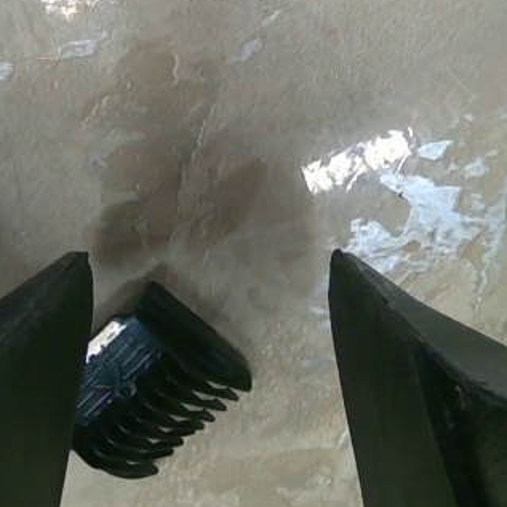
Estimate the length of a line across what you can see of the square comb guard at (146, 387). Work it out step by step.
Actual size ≈ 5.0 cm
Endpoints: (79, 455), (208, 326)
Size in pixels = √((208 − 79)² + (455 − 326)²) = 182 px
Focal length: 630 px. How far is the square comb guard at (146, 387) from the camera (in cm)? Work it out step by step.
Depth = focal length × actual size / size in pixels = 630 × 5.0 / 182 = 17.3 cm
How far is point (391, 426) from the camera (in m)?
0.10
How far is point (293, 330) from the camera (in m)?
0.17
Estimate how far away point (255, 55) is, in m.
0.15
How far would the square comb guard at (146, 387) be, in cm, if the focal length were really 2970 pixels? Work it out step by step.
Depth = focal length × actual size / size in pixels = 2970 × 5.0 / 182 = 81.6 cm
